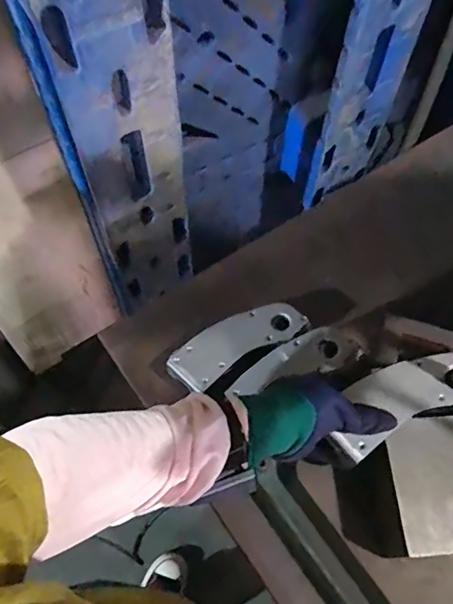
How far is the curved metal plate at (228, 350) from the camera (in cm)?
64.9
